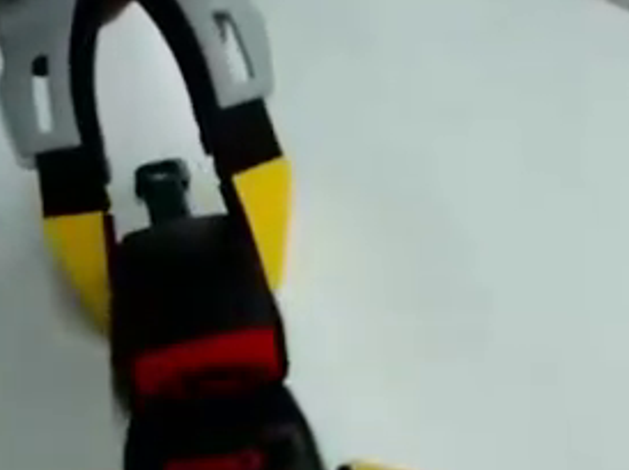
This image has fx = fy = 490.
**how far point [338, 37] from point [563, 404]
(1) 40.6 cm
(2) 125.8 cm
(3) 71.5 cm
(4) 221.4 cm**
1

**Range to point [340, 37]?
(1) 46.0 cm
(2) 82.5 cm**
1

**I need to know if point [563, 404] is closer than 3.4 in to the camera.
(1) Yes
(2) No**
2

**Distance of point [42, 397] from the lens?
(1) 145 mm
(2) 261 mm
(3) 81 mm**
1

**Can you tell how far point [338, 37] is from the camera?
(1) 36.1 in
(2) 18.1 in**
2

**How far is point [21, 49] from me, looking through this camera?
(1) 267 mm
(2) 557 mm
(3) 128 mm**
3

